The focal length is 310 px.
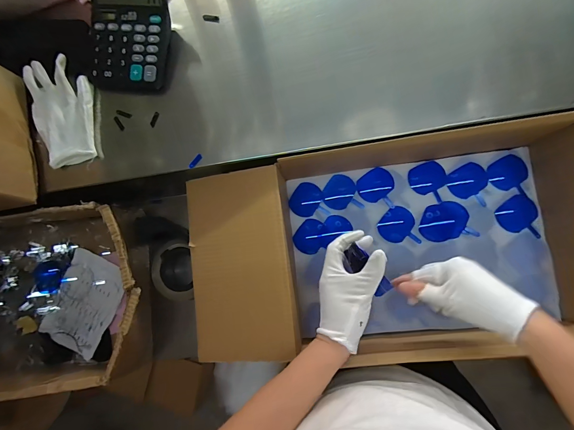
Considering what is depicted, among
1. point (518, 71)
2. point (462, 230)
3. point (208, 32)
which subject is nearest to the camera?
point (462, 230)

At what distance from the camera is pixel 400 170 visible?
52.0 centimetres

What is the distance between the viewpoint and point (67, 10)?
0.499 m

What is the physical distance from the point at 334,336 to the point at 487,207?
338 mm

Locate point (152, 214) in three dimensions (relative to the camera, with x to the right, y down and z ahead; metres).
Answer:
(-0.268, 0.000, 0.598)

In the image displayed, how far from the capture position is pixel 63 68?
44.9 centimetres

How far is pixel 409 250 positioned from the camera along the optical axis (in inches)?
19.76

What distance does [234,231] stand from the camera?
0.469 meters

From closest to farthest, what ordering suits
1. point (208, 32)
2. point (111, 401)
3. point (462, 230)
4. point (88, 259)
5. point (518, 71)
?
point (462, 230), point (88, 259), point (208, 32), point (518, 71), point (111, 401)

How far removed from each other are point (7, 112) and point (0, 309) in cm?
39.3

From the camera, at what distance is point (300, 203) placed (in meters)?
0.540

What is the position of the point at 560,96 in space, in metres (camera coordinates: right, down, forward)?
(0.752, -0.325, 0.875)

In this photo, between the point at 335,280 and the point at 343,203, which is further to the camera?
the point at 343,203

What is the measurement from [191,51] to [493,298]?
55.1 cm

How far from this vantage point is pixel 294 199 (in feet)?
1.774

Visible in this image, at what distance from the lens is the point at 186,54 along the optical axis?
0.500 metres

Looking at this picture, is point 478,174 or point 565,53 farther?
point 565,53

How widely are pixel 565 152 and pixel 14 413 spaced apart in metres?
1.555

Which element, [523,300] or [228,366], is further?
[228,366]

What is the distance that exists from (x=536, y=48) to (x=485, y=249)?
697 mm

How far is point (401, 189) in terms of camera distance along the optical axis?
51.6 cm

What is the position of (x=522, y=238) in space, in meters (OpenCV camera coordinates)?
(0.363, 0.037, 0.485)

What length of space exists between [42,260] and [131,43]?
1.457ft
